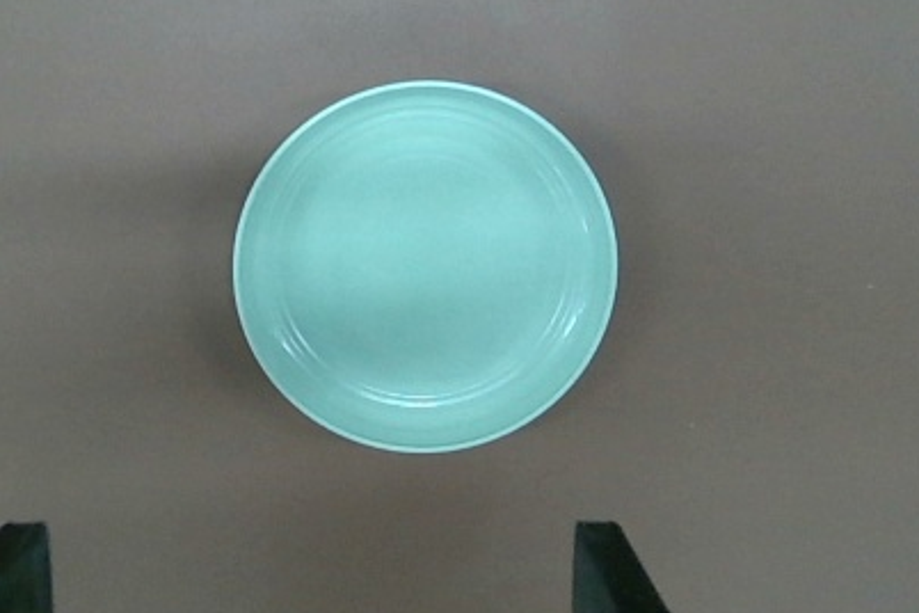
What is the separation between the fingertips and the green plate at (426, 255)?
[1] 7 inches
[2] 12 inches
[2] 12 inches
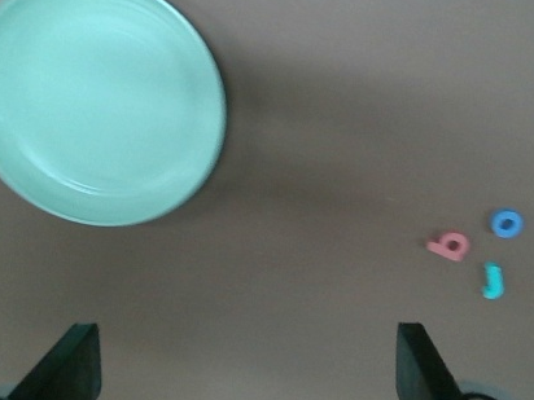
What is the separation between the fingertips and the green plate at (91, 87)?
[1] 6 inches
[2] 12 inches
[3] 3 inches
[2] 12 inches
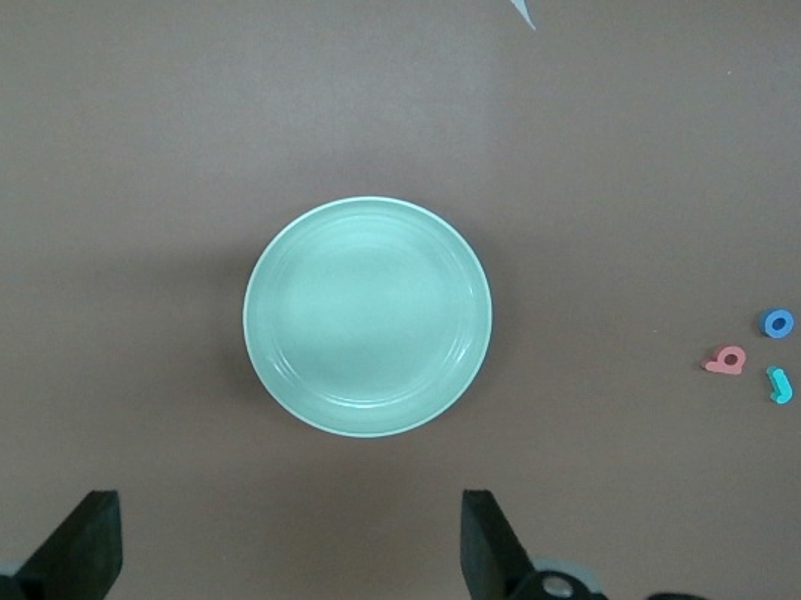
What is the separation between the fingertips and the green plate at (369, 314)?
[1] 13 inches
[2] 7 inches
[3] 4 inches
[1] 13 inches
